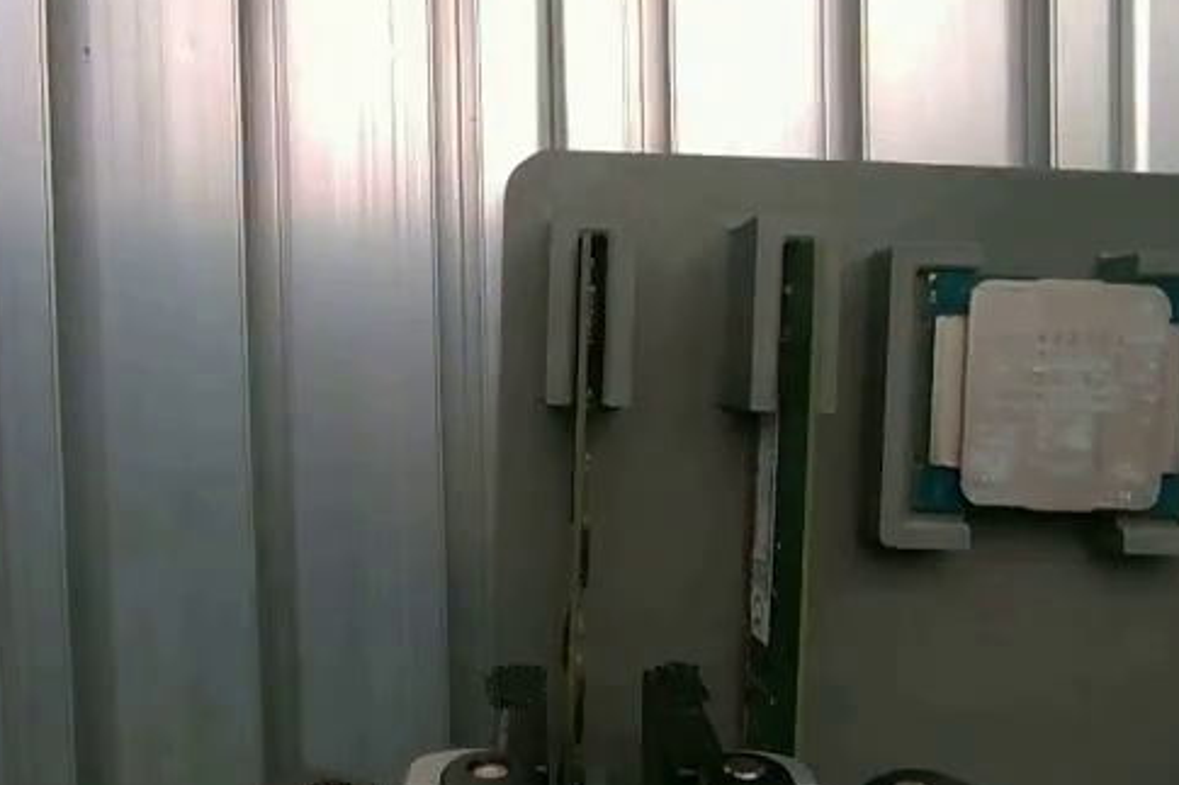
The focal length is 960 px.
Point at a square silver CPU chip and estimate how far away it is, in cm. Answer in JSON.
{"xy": [1058, 394], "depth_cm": 17.8}
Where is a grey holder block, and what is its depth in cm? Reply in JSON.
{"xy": [915, 713], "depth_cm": 19.3}
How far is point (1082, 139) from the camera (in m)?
0.198
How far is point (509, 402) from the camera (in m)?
0.193
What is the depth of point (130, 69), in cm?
19.7
